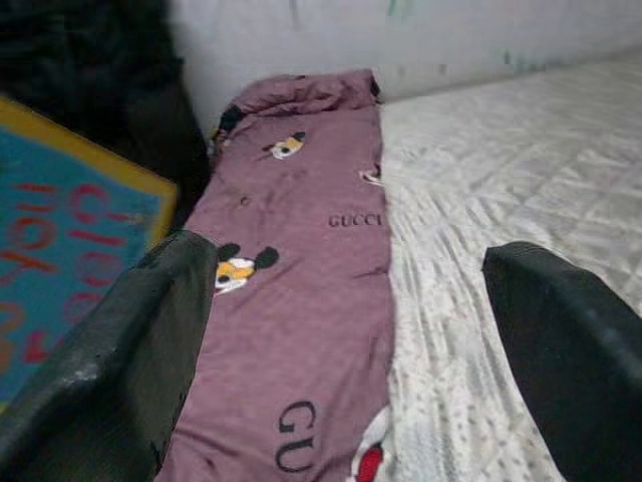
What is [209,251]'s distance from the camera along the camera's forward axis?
97 mm

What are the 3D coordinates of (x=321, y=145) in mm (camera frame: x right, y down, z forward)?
(1, -231, 1031)

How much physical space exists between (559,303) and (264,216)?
0.787 meters

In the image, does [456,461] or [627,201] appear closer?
[456,461]

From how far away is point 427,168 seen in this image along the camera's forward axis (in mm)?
888

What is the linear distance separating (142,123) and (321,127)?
0.465 meters

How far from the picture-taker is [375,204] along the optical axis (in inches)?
30.30

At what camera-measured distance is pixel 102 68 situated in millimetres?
896

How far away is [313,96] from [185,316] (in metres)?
1.204

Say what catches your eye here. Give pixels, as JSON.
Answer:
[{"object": "white wall", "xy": [421, 35]}]

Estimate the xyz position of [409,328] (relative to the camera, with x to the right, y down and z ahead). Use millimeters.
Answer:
(120, 124, 553)

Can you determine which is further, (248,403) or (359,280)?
(359,280)

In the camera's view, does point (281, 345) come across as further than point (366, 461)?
Yes

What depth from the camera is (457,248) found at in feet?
2.158

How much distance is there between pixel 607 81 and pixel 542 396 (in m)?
1.255

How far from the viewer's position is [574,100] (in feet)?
3.263

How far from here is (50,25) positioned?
2.786 ft

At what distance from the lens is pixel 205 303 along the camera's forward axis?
9.5 cm
